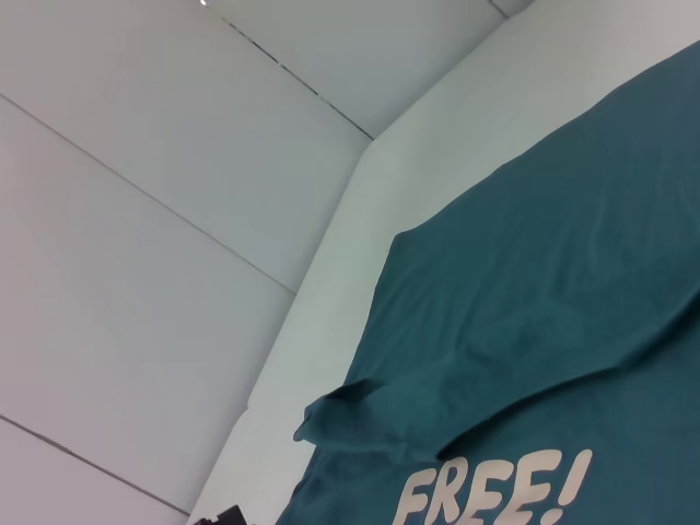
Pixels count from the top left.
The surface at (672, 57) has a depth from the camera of fifty-five centimetres.
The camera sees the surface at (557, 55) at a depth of seventy-seven centimetres.
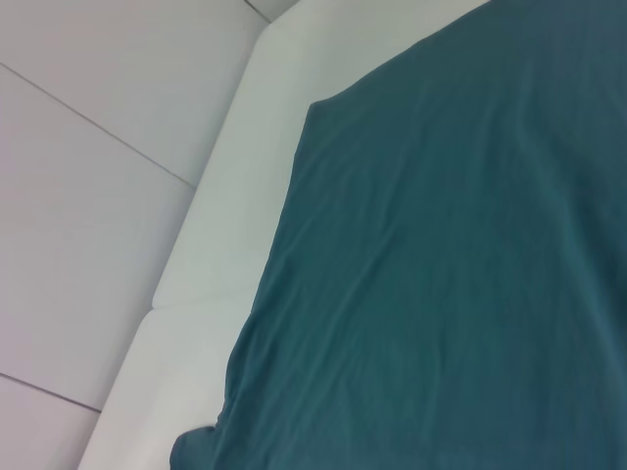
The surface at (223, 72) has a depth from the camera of one hundred ten centimetres.
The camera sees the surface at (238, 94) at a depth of one hundred nine centimetres.
